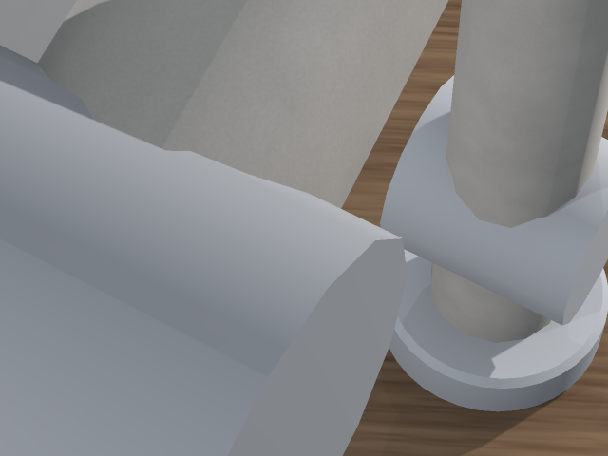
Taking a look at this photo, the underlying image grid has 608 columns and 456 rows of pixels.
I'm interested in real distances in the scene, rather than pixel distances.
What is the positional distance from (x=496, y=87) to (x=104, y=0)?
0.443m

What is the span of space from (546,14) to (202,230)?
1.437 feet

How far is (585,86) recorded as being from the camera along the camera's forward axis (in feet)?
2.646

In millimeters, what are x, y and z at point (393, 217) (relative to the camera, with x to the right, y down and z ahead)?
(46, -6, 932)

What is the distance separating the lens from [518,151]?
2.770 feet

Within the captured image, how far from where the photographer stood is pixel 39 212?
13.51 inches

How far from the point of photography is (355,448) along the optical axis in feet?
3.290

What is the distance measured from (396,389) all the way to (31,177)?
0.691 m

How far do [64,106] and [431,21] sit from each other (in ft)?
0.311

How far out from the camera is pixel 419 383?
1.020 meters

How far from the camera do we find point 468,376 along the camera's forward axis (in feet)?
3.249

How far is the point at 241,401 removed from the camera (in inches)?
12.77

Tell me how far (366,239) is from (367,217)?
29.00 inches

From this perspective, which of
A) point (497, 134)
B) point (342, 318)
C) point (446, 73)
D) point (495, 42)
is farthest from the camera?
point (446, 73)

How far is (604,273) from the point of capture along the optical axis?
3.382ft

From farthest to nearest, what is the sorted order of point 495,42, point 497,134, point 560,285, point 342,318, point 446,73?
1. point 446,73
2. point 560,285
3. point 497,134
4. point 495,42
5. point 342,318

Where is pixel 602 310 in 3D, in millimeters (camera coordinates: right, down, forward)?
(167, 46, 1015)

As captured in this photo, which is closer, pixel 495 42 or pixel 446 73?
pixel 495 42

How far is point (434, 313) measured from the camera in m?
1.011

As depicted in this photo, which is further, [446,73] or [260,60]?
[446,73]

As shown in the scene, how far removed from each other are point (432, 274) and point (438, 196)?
0.344 ft

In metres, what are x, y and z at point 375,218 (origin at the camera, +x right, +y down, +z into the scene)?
(0.043, -0.005, 1.087)
